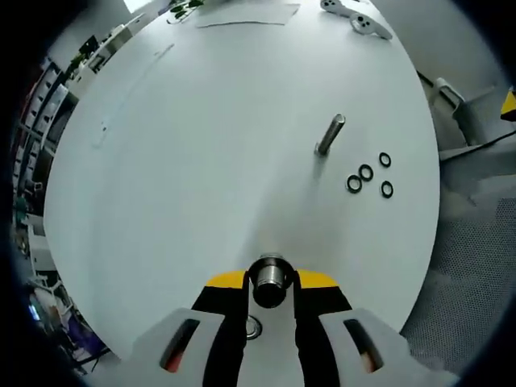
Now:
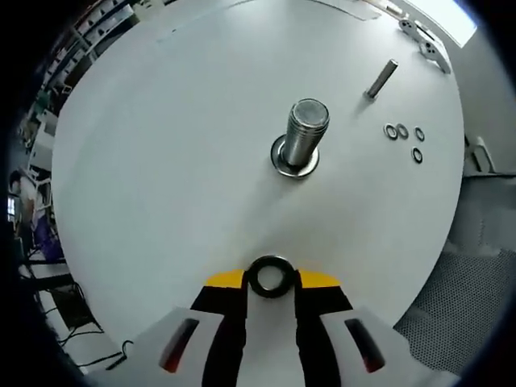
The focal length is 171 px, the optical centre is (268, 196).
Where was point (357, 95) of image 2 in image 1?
[309, 157]
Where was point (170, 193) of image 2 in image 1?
hidden
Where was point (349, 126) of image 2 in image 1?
[309, 207]
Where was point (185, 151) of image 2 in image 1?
[185, 283]
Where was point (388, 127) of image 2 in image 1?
[350, 180]
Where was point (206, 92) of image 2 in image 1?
[169, 221]
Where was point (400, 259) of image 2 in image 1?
[388, 288]
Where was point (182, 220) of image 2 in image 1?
hidden
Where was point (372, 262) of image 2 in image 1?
[362, 304]
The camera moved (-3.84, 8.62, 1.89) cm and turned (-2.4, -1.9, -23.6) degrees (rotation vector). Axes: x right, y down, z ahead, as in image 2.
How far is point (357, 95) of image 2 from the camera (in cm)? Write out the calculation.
Same point in image 1: (309, 157)
Lens distortion: too large to triangulate
Depth by eye: about 14.5 cm
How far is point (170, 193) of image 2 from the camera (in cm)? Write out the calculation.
Same point in image 1: hidden, so can't triangulate
Depth by eye: about 13.4 cm
